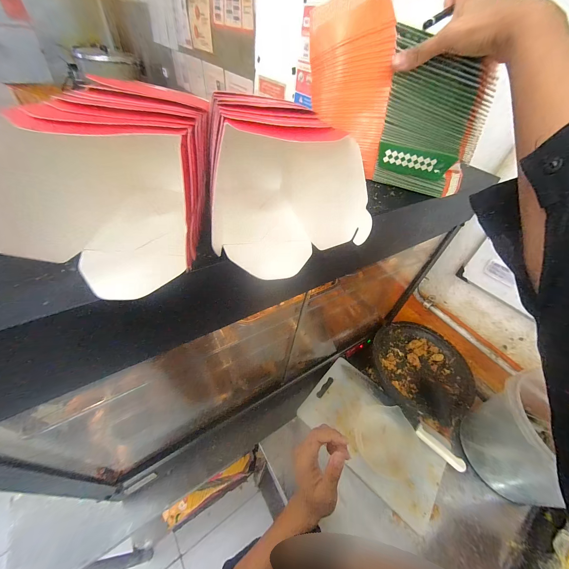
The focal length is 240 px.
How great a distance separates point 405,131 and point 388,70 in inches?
2.99

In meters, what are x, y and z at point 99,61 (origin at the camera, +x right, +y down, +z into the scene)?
(-1.452, -1.750, 1.902)

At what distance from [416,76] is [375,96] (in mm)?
49

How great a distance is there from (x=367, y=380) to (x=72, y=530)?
30.17 inches

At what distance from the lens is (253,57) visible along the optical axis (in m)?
1.074

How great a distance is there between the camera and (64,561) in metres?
0.493

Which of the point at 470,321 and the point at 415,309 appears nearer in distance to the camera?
the point at 470,321

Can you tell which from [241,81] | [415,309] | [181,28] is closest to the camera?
[415,309]

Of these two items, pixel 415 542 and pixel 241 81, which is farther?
pixel 241 81

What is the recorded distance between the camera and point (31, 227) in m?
0.169

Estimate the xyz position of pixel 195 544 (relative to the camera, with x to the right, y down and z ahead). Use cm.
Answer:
(-37.5, 109.1, 101.7)

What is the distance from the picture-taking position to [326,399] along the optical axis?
680mm

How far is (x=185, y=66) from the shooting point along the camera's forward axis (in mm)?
1601

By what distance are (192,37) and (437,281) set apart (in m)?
1.848

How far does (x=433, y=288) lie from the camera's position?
76.8 centimetres

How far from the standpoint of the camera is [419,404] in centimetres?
66.2

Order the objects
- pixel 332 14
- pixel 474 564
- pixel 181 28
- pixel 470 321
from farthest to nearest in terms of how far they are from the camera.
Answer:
pixel 181 28, pixel 470 321, pixel 474 564, pixel 332 14

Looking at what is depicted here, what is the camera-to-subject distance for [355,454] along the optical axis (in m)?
0.588

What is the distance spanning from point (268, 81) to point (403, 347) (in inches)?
49.23

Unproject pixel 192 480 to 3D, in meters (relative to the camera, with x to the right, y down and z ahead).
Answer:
(-0.230, 0.488, 0.604)

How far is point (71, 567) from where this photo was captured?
0.489 m

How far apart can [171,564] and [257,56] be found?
83.90 inches
